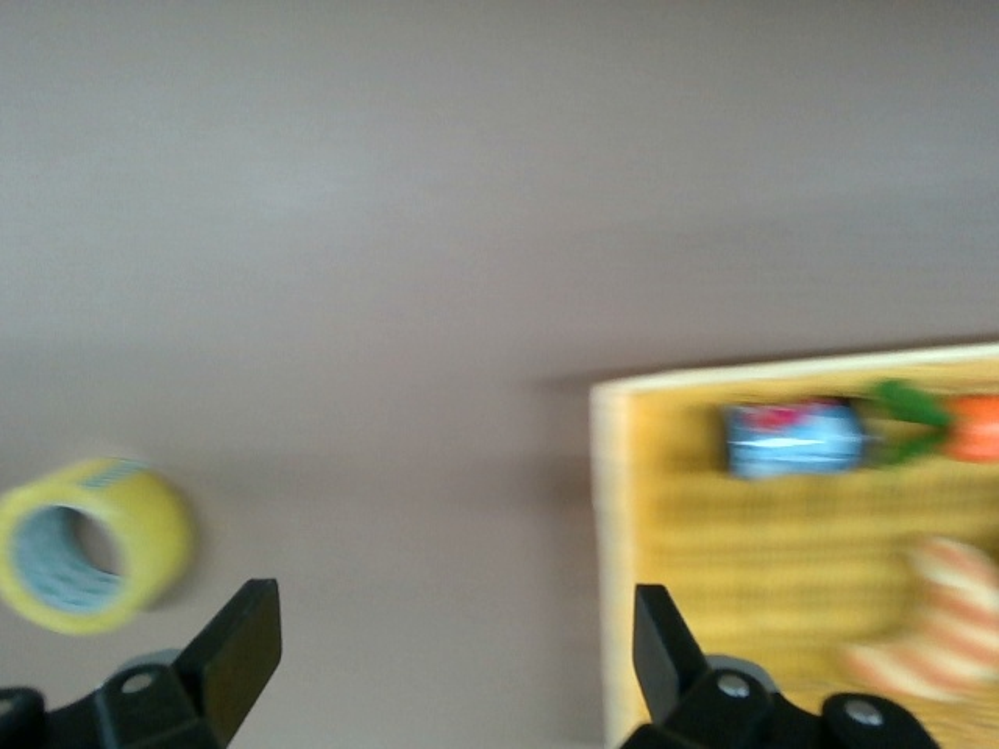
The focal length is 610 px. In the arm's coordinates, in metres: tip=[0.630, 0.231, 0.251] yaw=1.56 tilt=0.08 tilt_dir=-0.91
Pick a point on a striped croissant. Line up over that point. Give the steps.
Striped croissant: at (945, 656)
Going straight down, the gripper lands at: (505, 405)
Gap right in the image ≈ 0.287 m
Gap up in the image ≈ -0.162 m
Image right, in the arm's axes = (cos(yaw), sin(yaw)) = (cos(1.56), sin(1.56)) = (0.011, 1.000)
Image up, in the arm's axes = (-sin(yaw), cos(yaw)) = (-1.000, 0.011)
Move = gap right × image right + gap up × image up = 0.287 × (0.011, 1.000) + (-0.162) × (-1.000, 0.011) = (0.165, 0.285) m
Goal = tip + move = (0.630, 0.231) + (0.165, 0.285) = (0.795, 0.516) m
Length of the move = √(0.165² + 0.285²) = 0.329 m
Lined up before moving (within 0.02 m)? 0.329 ≥ 0.02, so no
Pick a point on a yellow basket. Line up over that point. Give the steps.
Yellow basket: at (785, 570)
Going straight down, the gripper lands at: (505, 405)
Gap right in the image ≈ 0.194 m
Gap up in the image ≈ -0.119 m
Image right, in the arm's axes = (cos(yaw), sin(yaw)) = (cos(1.56), sin(1.56)) = (0.011, 1.000)
Image up, in the arm's axes = (-sin(yaw), cos(yaw)) = (-1.000, 0.011)
Move = gap right × image right + gap up × image up = 0.194 × (0.011, 1.000) + (-0.119) × (-1.000, 0.011) = (0.121, 0.193) m
Goal = tip + move = (0.630, 0.231) + (0.121, 0.193) = (0.751, 0.424) m
Length of the move = √(0.121² + 0.193²) = 0.228 m
Lined up before moving (within 0.02 m)? 0.228 ≥ 0.02, so no
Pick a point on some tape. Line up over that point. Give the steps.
Tape: at (53, 585)
Going straight down, the gripper lands at: (505, 405)
Gap right in the image ≈ -0.313 m
Gap up in the image ≈ -0.120 m
Image right, in the arm's axes = (cos(yaw), sin(yaw)) = (cos(1.56), sin(1.56)) = (0.011, 1.000)
Image up, in the arm's axes = (-sin(yaw), cos(yaw)) = (-1.000, 0.011)
Move = gap right × image right + gap up × image up = -0.313 × (0.011, 1.000) + (-0.120) × (-1.000, 0.011) = (0.117, -0.314) m
Goal = tip + move = (0.630, 0.231) + (0.117, -0.314) = (0.747, -0.083) m
Length of the move = √(0.117² + (-0.314)²) = 0.335 m
Lined up before moving (within 0.02 m)? 0.335 ≥ 0.02, so no
